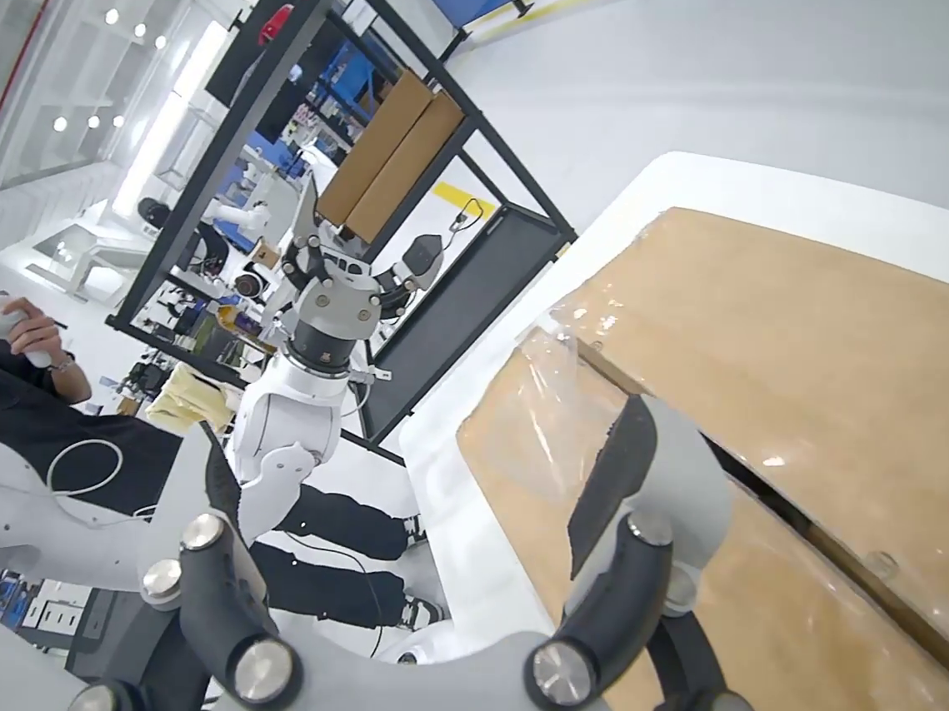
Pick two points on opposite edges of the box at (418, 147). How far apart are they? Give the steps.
Actual size: about 32.3 cm
Opposite edges: (355, 234), (453, 101)
Size in pixels = sqrt((453 - 355)^2 + (234 - 101)^2) = 165 px
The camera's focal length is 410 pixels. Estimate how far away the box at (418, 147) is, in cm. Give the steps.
Depth = focal length * actual size / size in pixels = 410 * 32.3 / 165 = 80.3 cm
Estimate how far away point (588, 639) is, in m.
0.063
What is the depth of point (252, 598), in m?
0.072
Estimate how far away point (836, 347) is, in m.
0.176
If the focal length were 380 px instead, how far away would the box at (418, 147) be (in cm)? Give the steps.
Depth = focal length * actual size / size in pixels = 380 * 32.3 / 165 = 74.4 cm
